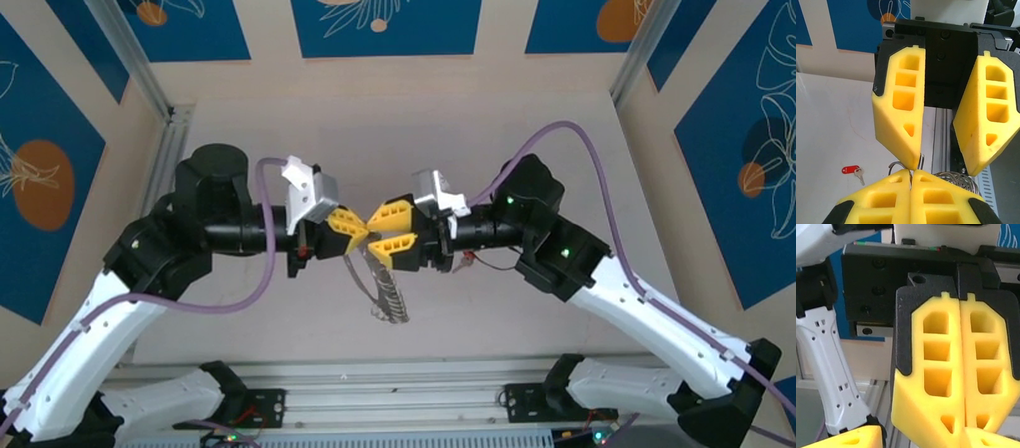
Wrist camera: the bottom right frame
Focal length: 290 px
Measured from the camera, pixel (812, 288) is 17.0 inches away.
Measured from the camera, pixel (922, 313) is 4.4 inches away.
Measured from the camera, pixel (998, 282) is 4.8 inches away.
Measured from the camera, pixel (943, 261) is 5.0 inches away.
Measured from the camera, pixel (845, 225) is 9.7 inches away.
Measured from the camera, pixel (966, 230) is 5.4 inches away.
